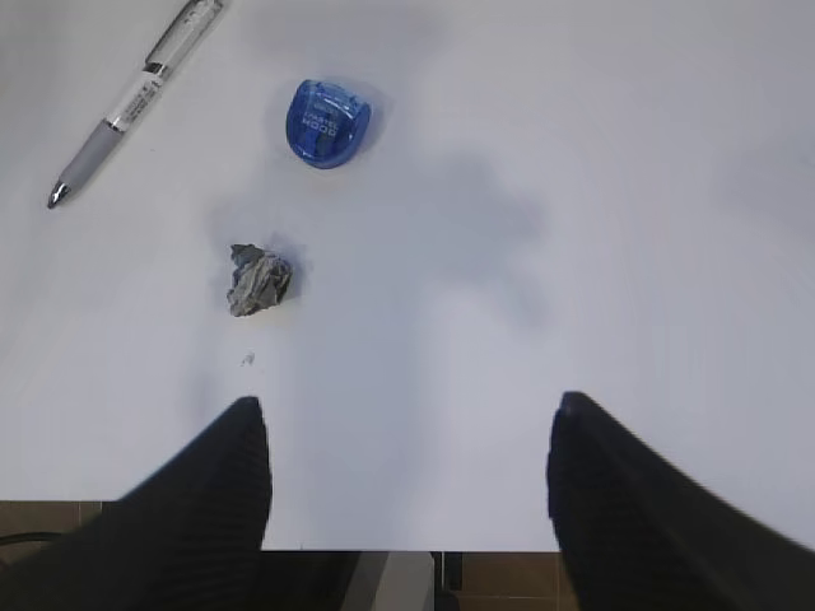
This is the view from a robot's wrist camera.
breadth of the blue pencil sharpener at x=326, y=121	4 cm
